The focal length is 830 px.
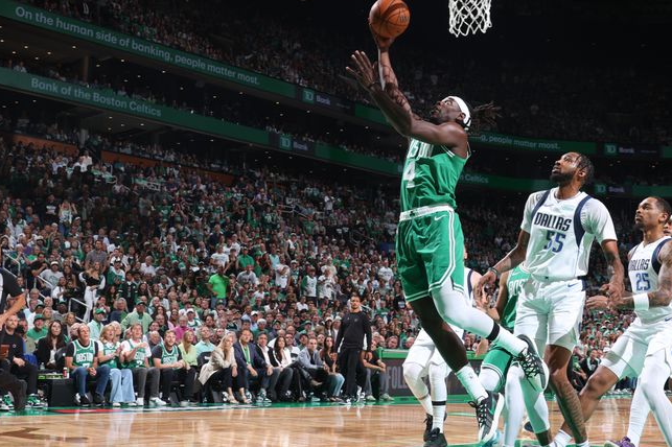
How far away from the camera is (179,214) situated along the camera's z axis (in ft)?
75.5

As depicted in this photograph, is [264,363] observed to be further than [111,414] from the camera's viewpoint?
Yes

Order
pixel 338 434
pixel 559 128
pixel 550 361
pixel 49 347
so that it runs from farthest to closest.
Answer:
pixel 559 128
pixel 49 347
pixel 338 434
pixel 550 361

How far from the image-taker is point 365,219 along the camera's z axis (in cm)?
3129

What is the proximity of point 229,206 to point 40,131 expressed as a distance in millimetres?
6554

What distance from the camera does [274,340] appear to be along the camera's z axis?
15.3 m

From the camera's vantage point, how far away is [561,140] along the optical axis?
41126 mm

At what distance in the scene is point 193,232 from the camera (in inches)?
882

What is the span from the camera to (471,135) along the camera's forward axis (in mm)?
6358

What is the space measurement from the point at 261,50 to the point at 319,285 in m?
14.7

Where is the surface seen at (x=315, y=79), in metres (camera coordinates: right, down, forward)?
(-0.86, -5.90, 34.25)

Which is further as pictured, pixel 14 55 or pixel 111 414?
pixel 14 55

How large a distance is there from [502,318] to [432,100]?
3252 cm

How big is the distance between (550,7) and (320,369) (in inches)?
1151

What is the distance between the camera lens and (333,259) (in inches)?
976

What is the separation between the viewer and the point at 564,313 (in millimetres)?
5621

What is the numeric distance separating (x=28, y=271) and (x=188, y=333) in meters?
4.63

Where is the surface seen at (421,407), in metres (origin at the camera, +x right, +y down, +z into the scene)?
(1.46, 3.14, 14.21)

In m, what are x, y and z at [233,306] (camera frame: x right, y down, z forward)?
(-2.22, 1.80, 18.22)

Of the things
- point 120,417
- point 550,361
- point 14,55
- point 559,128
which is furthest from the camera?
point 559,128

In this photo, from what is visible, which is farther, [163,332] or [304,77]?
[304,77]

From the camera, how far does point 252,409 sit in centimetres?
1261

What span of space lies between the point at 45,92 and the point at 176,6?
845cm
